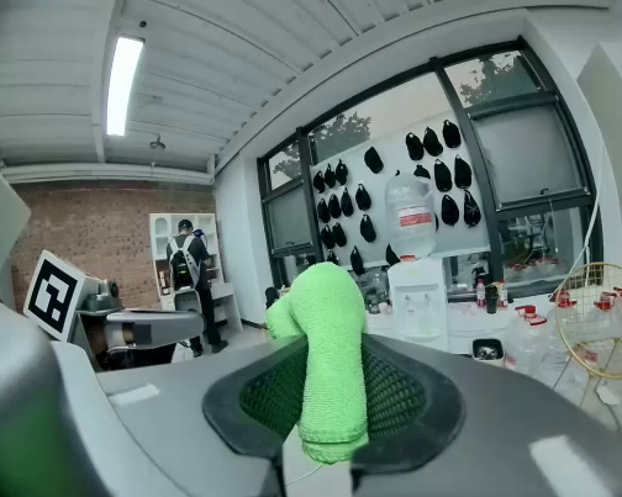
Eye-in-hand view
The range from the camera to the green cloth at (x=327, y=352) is 0.09 m.
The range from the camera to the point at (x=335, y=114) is 1.87 m.
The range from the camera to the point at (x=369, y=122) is 1.63 m.
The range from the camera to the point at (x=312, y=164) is 2.17 m.
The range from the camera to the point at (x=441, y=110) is 1.14 m.
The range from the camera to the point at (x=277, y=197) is 2.56 m.
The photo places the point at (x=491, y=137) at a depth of 0.89 m.
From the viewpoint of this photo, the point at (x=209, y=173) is 2.96 m away.
